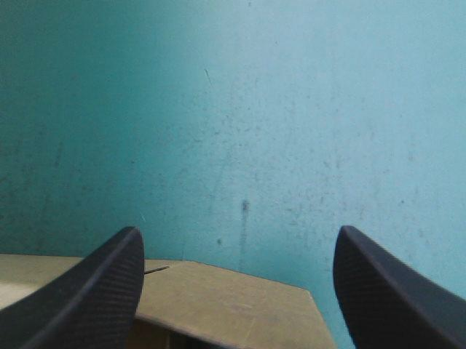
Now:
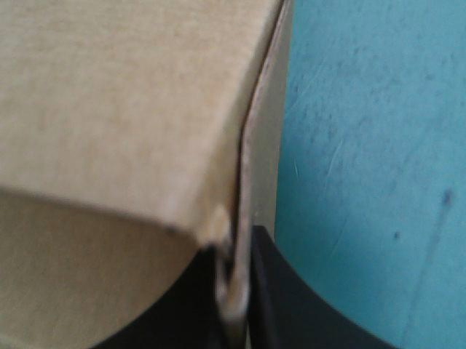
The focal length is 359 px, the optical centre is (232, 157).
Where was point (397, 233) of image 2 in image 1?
[219, 239]
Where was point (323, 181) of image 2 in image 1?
[166, 218]
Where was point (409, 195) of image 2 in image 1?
[222, 212]
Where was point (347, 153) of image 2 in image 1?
[178, 195]
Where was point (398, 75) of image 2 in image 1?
[198, 135]
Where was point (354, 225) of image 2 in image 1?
[192, 243]
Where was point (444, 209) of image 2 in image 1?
[244, 214]
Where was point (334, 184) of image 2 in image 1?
[174, 218]
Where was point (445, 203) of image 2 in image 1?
[244, 211]
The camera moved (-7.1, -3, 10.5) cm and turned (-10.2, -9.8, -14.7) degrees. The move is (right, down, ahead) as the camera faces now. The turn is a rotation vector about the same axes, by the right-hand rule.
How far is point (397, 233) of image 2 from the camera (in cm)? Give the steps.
In image 1: (219, 239)
Lens distortion: small
With the camera's turn undone = (219, 239) rotated by (10.2, 9.8, 14.7) degrees = (268, 176)
Shift in x = 268 - 397 = -129 px
Pixels from centre = 268 - 232 = 36 px
Depth = (focal length * move right - pixels from centre * move ahead) / shift = (359 * (-7.1) - 36 * 10.5) / (-129) = (-2548.9 - 378) / (-129) = -2926.9 / (-129) = 22.7 cm
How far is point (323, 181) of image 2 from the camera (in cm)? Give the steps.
In image 1: (166, 218)
Lens distortion: small
With the camera's turn undone = (166, 218) rotated by (10.2, 9.8, 14.7) degrees = (223, 143)
Shift in x = 223 - 323 = -100 px
Pixels from centre = 223 - 232 = -9 px
Depth = (focal length * move right - pixels from centre * move ahead) / shift = (359 * (-7.1) - (-9) * 10.5) / (-100) = (-2548.9 - (-94.5)) / (-100) = -2454.4 / (-100) = 24.5 cm
